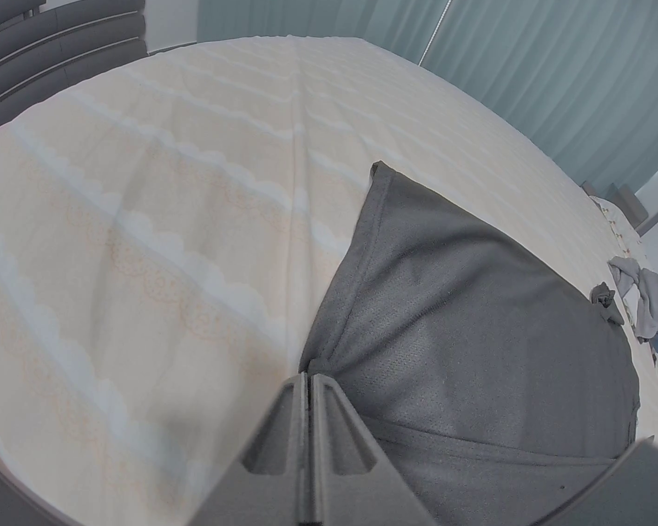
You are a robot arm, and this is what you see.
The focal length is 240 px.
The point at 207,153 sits 6.5in from the camera.
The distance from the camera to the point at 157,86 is 7.9in.
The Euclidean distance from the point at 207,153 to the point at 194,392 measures 6.6in.
